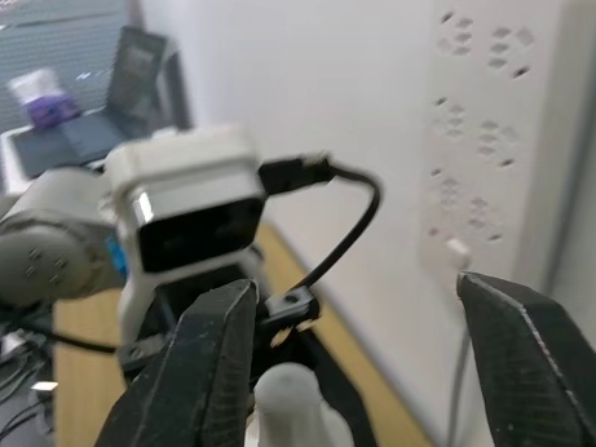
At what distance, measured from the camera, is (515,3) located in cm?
20.7

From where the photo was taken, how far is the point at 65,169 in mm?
281

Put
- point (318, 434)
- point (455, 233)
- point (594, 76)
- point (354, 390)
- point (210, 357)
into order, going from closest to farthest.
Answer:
point (210, 357)
point (318, 434)
point (354, 390)
point (594, 76)
point (455, 233)

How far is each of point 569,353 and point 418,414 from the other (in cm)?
41.2

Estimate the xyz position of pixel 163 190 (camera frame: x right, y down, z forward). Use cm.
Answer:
(-4.3, -1.0, 16.1)

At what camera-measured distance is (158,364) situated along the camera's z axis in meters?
0.07

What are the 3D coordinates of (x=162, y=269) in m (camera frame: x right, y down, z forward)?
(-0.049, 0.017, 0.183)

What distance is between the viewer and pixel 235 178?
0.16 meters

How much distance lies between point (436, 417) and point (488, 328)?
14.39 inches

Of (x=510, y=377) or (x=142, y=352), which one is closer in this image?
(x=510, y=377)

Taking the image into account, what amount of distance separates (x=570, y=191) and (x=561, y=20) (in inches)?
3.38

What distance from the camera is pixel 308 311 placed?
19.5 centimetres

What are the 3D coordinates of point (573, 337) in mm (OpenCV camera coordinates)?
(39, 16, 69)

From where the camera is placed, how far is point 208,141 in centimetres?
16.5

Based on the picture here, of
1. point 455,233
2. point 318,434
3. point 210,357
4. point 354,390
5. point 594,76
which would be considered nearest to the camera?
point 210,357

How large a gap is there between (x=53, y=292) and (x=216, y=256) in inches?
5.39

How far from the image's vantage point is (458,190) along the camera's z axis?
0.901 ft

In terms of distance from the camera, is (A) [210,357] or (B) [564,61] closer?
(A) [210,357]

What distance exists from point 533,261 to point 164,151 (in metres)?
0.19

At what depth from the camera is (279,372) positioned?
0.12 meters

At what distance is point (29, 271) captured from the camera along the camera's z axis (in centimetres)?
26.4

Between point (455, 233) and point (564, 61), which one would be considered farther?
point (455, 233)

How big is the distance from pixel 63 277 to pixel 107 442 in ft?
0.76
